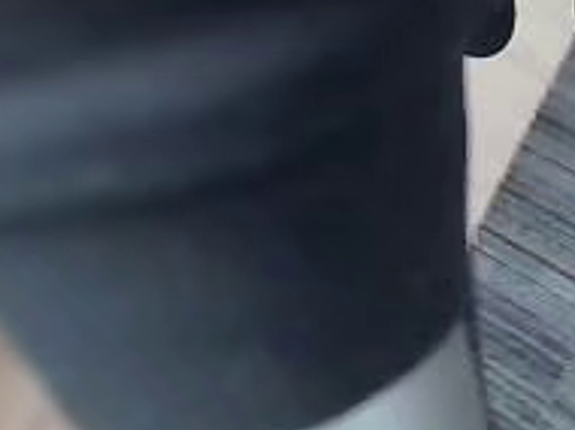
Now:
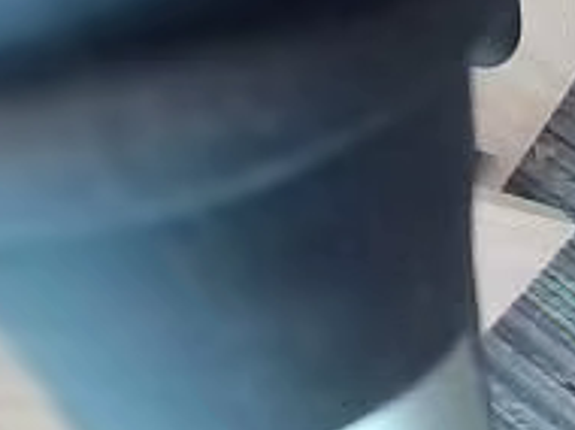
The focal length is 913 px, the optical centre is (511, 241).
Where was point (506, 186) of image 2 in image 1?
hidden
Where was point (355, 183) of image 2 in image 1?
on the gripper
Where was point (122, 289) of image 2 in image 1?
on the gripper
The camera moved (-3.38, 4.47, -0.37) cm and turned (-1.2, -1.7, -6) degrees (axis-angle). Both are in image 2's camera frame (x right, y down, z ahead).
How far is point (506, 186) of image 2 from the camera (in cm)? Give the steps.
Same point in image 1: hidden, so can't triangulate
Estimated depth ≈ 64.3 cm
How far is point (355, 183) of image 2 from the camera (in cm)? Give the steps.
Same point in image 1: it moves with the camera, so can't triangulate
Estimated depth ≈ 5.3 cm
